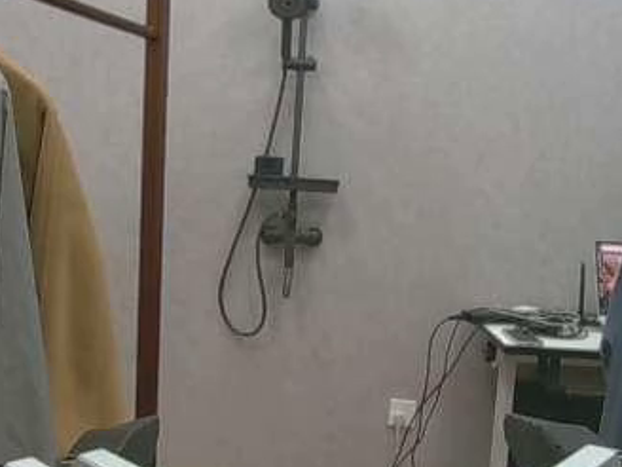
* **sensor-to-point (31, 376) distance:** 2.8 ft
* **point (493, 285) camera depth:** 7.8 ft
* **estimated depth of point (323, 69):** 7.7 ft
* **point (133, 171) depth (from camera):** 7.8 ft
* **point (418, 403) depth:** 7.9 ft
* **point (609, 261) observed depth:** 7.1 ft
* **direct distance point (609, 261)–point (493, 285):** 1.2 ft
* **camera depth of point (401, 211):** 7.8 ft
